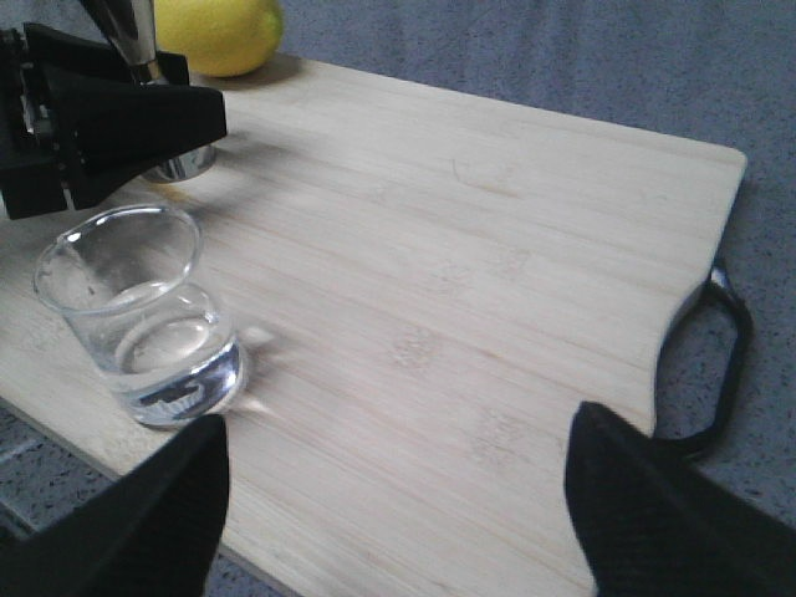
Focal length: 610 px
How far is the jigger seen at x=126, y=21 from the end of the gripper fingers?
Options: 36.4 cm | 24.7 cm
24.7 cm
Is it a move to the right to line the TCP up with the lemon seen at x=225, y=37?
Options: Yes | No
No
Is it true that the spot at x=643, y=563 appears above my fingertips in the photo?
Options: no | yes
no
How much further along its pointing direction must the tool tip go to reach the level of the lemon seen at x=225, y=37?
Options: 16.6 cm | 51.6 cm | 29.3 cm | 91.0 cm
29.3 cm
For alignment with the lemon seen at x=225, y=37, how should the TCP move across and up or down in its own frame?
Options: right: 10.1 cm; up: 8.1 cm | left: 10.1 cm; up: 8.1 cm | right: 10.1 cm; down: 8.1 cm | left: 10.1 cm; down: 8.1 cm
left: 10.1 cm; up: 8.1 cm
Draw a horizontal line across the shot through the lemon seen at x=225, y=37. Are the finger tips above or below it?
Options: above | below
below
